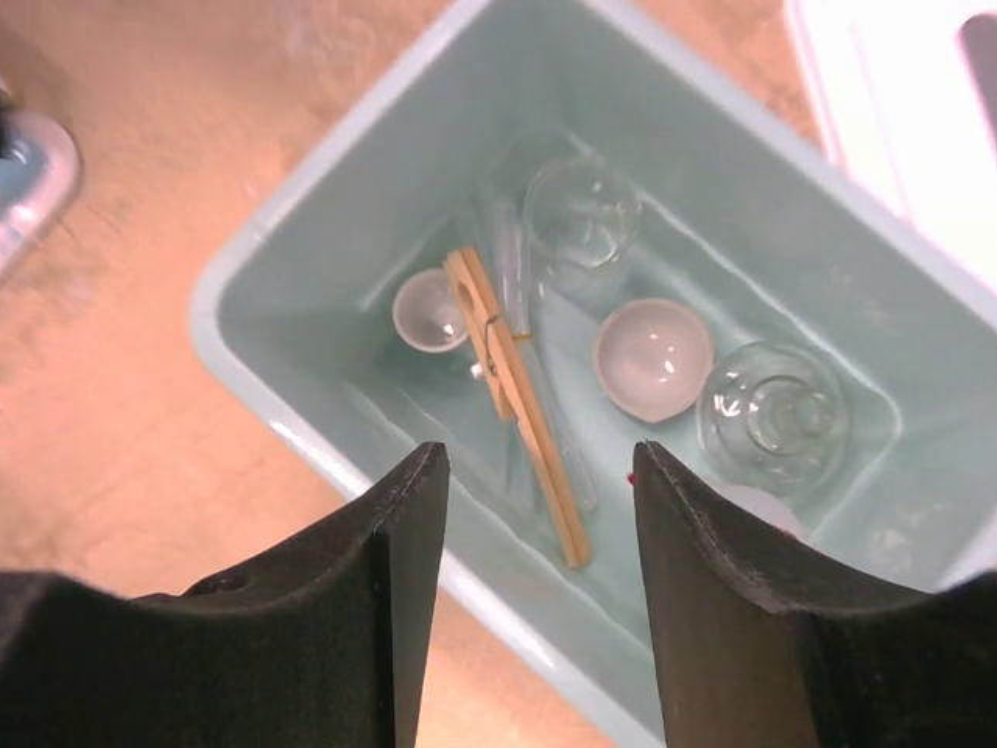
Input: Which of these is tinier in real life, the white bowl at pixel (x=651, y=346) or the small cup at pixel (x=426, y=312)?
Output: the small cup
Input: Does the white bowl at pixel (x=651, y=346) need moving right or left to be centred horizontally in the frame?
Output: left
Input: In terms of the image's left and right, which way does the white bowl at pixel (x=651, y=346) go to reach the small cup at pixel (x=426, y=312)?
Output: left
